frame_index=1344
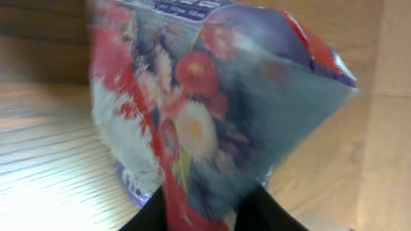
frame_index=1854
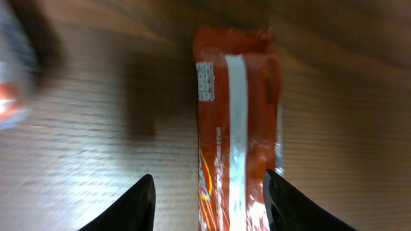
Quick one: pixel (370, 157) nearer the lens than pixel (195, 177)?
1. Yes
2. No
2
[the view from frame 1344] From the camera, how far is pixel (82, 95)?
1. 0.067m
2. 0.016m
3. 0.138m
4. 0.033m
3
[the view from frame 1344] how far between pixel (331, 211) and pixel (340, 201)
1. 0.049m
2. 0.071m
1
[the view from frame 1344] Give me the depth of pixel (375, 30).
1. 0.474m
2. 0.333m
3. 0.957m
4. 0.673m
1
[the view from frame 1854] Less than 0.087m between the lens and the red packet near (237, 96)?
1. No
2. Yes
1
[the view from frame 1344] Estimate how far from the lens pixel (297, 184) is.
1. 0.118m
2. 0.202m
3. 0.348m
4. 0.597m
3
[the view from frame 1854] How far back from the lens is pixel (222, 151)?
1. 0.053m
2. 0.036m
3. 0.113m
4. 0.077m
3
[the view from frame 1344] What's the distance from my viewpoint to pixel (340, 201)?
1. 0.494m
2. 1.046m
1
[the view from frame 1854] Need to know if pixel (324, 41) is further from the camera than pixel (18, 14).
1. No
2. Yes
2
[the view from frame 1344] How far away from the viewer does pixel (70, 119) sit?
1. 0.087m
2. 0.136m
2
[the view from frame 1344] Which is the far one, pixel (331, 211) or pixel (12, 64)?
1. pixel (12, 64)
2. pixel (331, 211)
2
